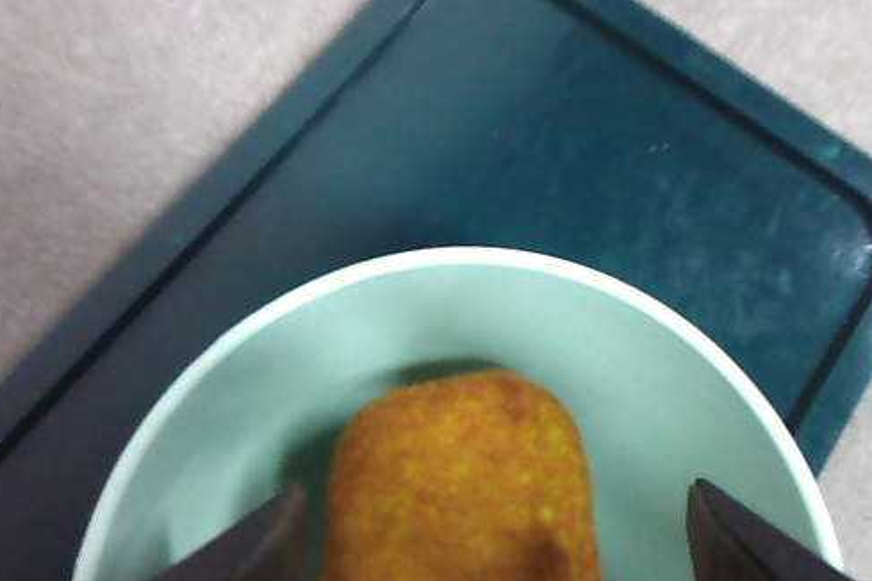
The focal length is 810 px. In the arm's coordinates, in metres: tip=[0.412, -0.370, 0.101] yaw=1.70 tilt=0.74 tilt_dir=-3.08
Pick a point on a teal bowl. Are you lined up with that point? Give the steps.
Teal bowl: pixel (667, 410)
Where the gripper would land, going straight down: (499, 524)
Error right in the picture ~ 0.034 m
Error up in the picture ~ 0.023 m
Picture right, in the arm's axes = (cos(yaw), sin(yaw)) = (cos(1.70), sin(1.70)) = (-0.129, 0.992)
Picture up, in the arm's axes = (-sin(yaw), cos(yaw)) = (-0.992, -0.129)
Move = error right * picture right + error up * picture up = 0.034 * (-0.129, 0.992) + 0.023 * (-0.992, -0.129) = (-0.027, 0.031) m
Goal = tip + move = (0.412, -0.370) + (-0.027, 0.031) = (0.385, -0.339) m
Length of the move = sqrt((-0.027)**2 + 0.031**2) = 0.041 m
Lined up (within 0.02 m)? 0.041 >= 0.02, so no
